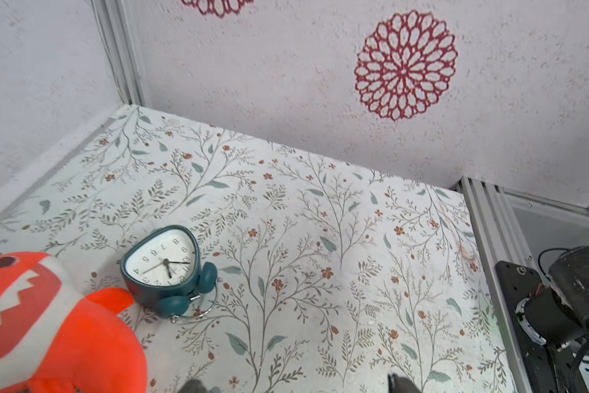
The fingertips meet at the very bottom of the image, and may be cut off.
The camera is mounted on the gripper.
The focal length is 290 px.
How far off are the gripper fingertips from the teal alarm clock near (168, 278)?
10.7in
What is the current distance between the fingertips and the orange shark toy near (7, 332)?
10.6in
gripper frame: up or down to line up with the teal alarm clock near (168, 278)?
down
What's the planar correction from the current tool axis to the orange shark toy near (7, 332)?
9.2in to the left, 3.3in down
